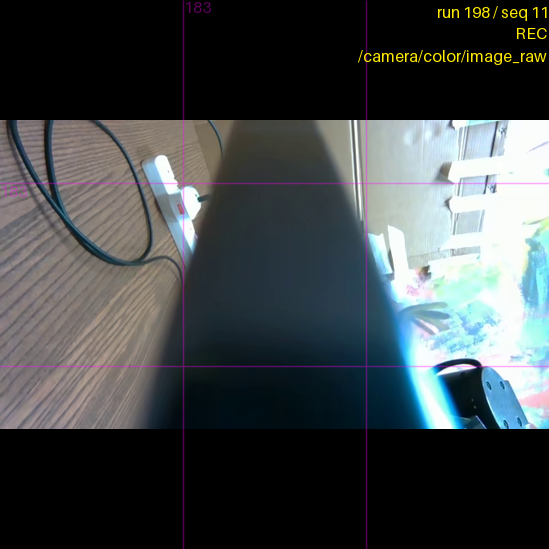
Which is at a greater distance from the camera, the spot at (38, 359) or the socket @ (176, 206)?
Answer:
socket @ (176, 206)
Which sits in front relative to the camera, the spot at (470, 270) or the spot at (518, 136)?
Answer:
spot at (518, 136)
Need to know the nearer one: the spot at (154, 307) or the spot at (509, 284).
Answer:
spot at (154, 307)
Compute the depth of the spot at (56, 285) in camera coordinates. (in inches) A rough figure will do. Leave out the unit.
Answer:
10
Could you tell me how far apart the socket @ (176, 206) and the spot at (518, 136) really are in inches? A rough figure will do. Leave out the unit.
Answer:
39
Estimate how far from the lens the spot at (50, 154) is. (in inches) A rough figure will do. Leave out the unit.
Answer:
10
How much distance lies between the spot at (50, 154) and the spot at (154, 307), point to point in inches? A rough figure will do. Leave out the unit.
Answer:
8
